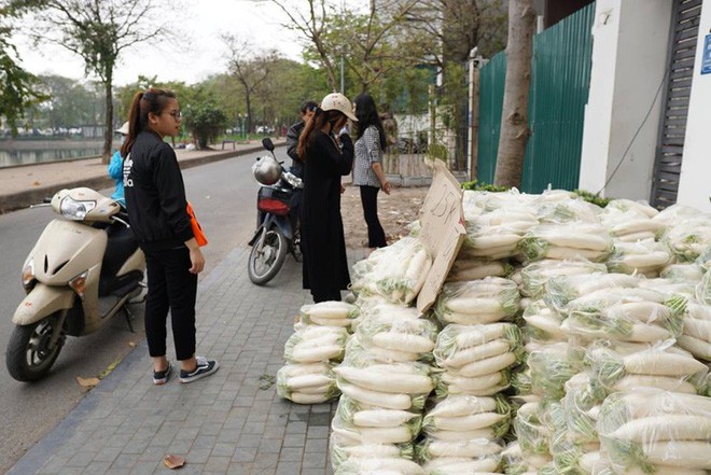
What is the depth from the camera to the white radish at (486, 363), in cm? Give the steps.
Edge pixels: (459, 375), (516, 357)
True size across the view ~ 27.3 cm
Apparent size = sqrt((516 - 459)**2 + (375 - 357)**2) = 60 px
Focal length ~ 550 px
Depth = focal length * true size / apparent size = 550 * 27.3 / 60 = 250.2 cm
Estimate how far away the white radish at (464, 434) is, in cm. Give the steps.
Edge pixels: (429, 436), (494, 433)
True size across the view ~ 29.6 cm
Apparent size = sqrt((494 - 429)**2 + (436 - 433)**2) = 65 px
Depth = focal length * true size / apparent size = 550 * 29.6 / 65 = 250.5 cm
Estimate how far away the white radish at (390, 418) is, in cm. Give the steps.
Edge pixels: (352, 416), (419, 415)
True size across the view ~ 31.0 cm
Apparent size = sqrt((419 - 352)**2 + (416 - 415)**2) = 67 px
Depth = focal length * true size / apparent size = 550 * 31.0 / 67 = 254.5 cm
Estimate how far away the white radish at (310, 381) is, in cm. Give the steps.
Edge pixels: (286, 386), (333, 379)
True size across the view ~ 30.1 cm
Apparent size = sqrt((333 - 286)**2 + (386 - 379)**2) = 48 px
Depth = focal length * true size / apparent size = 550 * 30.1 / 48 = 344.9 cm
